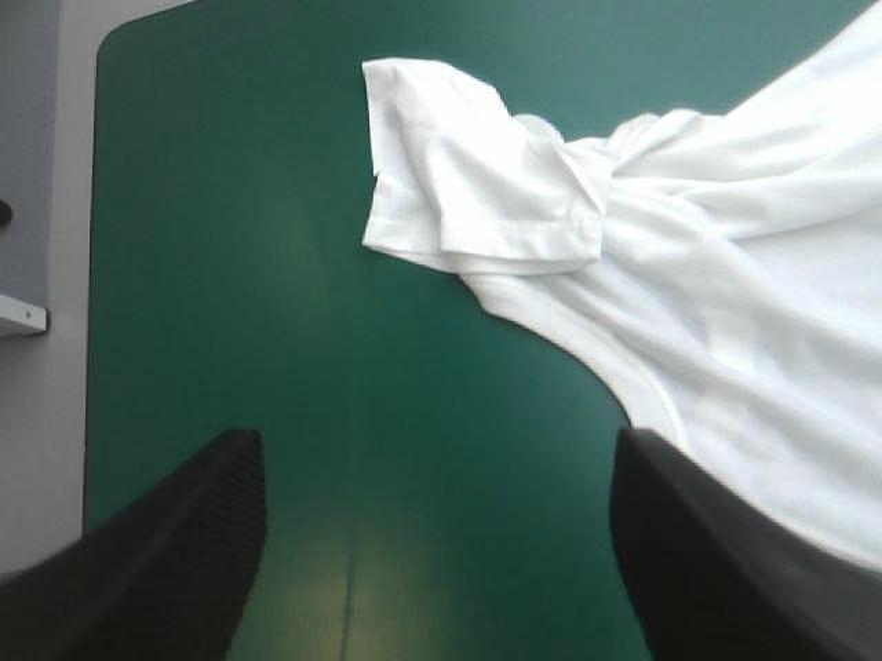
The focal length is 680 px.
Measure the gap from the fingertips to the folded sleeve at [483, 171].
Options: 0.35 m | 0.18 m
-> 0.35 m
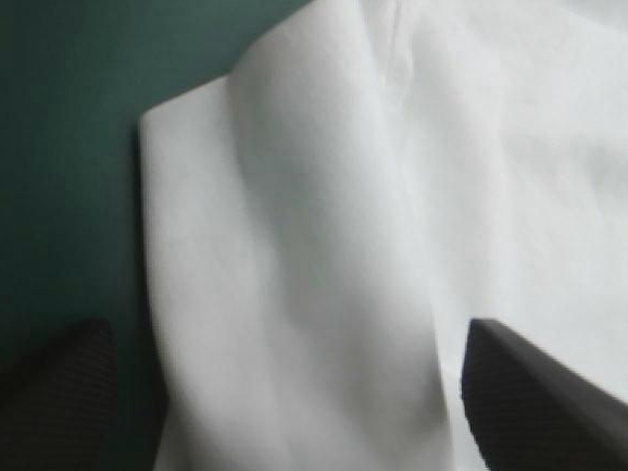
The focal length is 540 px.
Measure the gap from the fingertips to the T-shirt at [378, 255]. Round it.
-> 0.03 m
